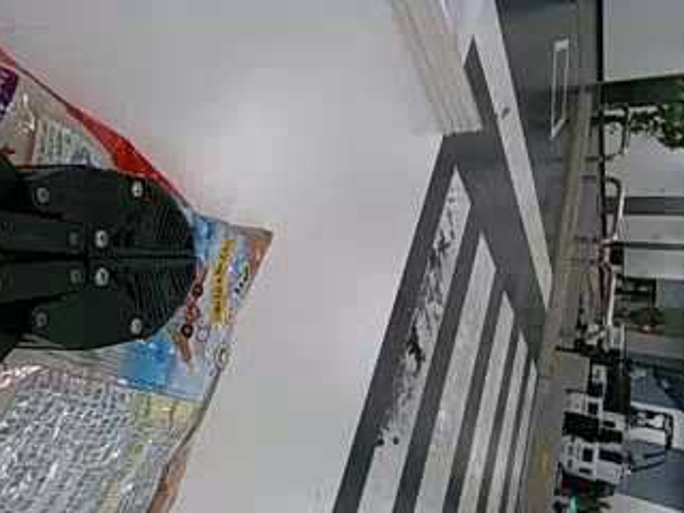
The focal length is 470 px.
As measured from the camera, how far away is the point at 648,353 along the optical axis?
39.844 ft

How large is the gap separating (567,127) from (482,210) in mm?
4194

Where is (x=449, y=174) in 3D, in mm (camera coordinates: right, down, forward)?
(632, -483, 2725)

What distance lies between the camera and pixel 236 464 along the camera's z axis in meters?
0.301

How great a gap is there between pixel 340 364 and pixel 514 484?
557.5 centimetres

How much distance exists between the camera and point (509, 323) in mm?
4298

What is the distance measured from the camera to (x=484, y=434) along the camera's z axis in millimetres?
3809

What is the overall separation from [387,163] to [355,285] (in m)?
0.127

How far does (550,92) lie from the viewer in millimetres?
5318

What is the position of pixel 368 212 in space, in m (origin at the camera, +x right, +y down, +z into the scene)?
(0.024, -0.040, 0.428)

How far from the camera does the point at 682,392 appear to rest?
17.041 ft

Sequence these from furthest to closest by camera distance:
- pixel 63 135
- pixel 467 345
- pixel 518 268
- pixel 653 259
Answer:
pixel 653 259 → pixel 518 268 → pixel 467 345 → pixel 63 135

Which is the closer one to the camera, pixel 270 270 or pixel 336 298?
pixel 270 270

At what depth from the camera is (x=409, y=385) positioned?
2.425m

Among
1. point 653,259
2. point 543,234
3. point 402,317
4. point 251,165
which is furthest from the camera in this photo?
point 653,259

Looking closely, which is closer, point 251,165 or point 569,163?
point 251,165

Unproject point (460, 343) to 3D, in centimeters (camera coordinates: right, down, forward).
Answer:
(78.9, 57.7, 309.9)

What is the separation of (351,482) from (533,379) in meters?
4.304

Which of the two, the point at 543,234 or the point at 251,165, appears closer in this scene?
the point at 251,165

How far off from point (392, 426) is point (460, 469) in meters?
1.389

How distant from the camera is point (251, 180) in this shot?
0.971 ft

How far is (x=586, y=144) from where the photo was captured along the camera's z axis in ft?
25.034

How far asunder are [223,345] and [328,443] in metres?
0.169
